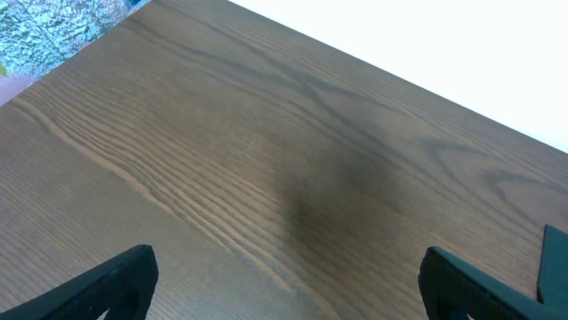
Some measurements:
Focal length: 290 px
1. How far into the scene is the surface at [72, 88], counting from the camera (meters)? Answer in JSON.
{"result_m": 0.406}
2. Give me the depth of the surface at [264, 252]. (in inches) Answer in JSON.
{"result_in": 12.4}
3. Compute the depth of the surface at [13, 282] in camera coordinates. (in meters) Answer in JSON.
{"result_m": 0.288}
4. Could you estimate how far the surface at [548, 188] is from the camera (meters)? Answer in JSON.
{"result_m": 0.370}
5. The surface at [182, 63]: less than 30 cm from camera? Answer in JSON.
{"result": false}
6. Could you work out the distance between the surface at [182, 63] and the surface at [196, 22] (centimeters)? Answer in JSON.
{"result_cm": 9.6}
